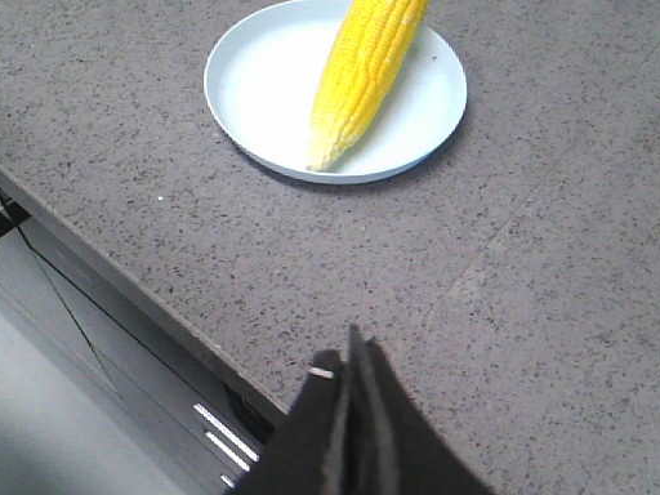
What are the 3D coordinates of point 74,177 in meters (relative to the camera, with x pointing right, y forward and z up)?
(-0.163, 0.408, 0.045)

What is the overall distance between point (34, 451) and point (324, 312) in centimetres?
92.3

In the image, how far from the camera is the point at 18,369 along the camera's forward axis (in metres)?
1.164

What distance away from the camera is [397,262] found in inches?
15.05

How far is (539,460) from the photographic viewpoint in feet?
1.053

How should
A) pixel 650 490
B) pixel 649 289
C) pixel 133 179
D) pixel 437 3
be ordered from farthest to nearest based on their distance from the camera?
1. pixel 437 3
2. pixel 133 179
3. pixel 649 289
4. pixel 650 490

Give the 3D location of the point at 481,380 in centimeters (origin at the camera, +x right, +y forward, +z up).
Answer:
(8.1, 34.3, -7.1)

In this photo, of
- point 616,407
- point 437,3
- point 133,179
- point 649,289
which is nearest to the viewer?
point 616,407

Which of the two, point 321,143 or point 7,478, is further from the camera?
point 7,478

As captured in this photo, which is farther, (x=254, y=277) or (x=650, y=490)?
(x=254, y=277)

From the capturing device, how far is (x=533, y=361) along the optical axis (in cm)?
35.0

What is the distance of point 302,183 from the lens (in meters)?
0.414

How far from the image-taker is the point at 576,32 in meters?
0.516

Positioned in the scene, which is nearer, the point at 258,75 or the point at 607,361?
the point at 607,361

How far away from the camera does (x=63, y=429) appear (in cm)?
110.7

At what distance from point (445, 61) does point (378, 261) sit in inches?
7.00

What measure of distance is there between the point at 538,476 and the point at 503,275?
0.377 ft

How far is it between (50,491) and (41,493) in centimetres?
1.4

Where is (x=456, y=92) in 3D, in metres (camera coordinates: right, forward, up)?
(0.090, 0.445, 0.110)

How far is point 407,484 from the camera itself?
0.073 m

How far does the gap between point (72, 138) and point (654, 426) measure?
389mm

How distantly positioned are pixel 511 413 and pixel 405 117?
215mm

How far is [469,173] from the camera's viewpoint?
1.393 feet
